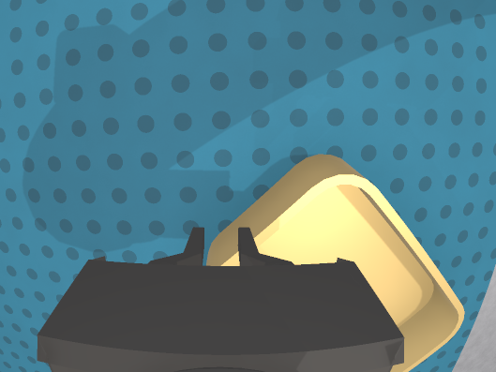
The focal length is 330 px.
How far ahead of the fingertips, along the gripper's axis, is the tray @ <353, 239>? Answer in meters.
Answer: 0.044 m
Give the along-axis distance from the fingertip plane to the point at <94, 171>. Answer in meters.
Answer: 0.054 m
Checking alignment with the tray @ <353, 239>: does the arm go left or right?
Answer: Right
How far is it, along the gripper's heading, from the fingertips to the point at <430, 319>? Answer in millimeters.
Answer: 26 mm
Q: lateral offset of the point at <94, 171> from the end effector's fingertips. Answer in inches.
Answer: 3.2 in left
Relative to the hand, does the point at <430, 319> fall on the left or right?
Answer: Right
